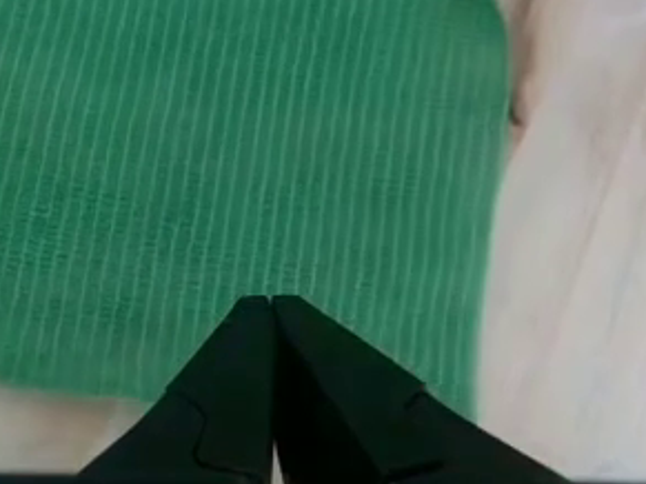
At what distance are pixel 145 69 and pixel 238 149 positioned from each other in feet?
0.074

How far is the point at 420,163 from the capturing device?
0.140m

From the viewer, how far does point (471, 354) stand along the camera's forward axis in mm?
137

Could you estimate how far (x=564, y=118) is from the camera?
0.500 ft

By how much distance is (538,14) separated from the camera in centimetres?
15.5

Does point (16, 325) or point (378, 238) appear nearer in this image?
point (16, 325)

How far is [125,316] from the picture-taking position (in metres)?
0.118

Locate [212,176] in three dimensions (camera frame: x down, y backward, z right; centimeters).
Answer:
(-1.2, -12.7, -2.0)

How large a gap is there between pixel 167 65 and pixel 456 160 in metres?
0.057

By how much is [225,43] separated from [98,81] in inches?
0.99

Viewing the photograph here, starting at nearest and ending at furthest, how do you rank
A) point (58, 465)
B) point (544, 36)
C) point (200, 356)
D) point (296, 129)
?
point (200, 356), point (58, 465), point (296, 129), point (544, 36)

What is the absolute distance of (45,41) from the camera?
12.1 centimetres

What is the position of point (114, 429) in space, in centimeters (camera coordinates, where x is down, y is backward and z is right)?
(3.1, -11.5, -3.4)

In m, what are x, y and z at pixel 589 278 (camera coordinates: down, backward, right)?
(0.007, -0.148, 0.049)

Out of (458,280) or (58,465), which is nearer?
(58,465)

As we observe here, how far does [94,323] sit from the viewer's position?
4.56 inches

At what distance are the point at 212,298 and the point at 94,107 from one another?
0.040 meters

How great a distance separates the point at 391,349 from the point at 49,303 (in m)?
0.060

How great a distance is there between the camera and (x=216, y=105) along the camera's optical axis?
5.09 inches

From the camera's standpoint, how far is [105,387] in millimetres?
115

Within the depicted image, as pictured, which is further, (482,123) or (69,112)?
(482,123)

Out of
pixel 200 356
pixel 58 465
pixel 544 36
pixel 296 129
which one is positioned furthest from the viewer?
pixel 544 36
